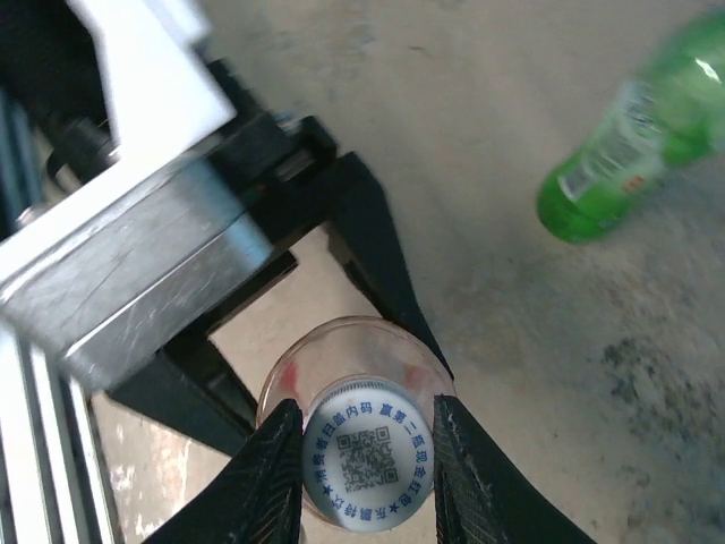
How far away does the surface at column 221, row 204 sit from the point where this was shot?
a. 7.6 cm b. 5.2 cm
a
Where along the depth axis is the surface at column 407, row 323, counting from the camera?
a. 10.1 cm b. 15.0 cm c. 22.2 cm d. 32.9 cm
b
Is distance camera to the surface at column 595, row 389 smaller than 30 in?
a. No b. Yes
b
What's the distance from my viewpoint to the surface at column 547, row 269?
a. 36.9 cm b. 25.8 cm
a
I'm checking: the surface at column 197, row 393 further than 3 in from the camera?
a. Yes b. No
a
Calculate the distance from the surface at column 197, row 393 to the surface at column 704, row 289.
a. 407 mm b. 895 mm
a
